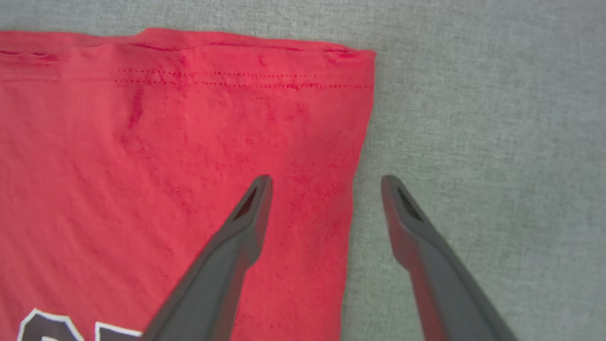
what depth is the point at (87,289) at about 15.9 centimeters
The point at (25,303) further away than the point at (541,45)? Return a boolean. true
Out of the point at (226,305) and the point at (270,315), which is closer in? the point at (226,305)
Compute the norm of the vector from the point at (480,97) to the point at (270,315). about 16.0 centimeters
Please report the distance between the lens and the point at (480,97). about 13.3 centimeters
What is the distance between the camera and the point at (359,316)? about 14.8 centimeters
